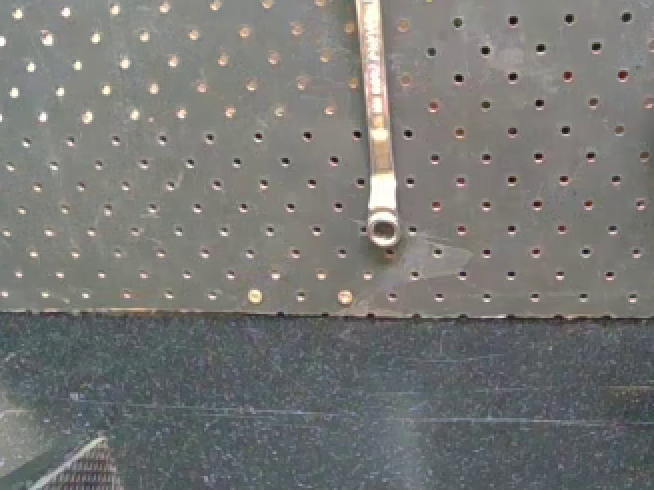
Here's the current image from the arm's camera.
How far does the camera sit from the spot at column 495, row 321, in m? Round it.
0.36 m

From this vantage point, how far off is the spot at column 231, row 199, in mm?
362 mm

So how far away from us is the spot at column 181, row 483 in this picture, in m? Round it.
0.29 m

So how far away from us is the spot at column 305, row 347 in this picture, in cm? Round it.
36 cm

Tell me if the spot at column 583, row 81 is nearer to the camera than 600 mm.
yes

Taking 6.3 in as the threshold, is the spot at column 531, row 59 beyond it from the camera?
yes

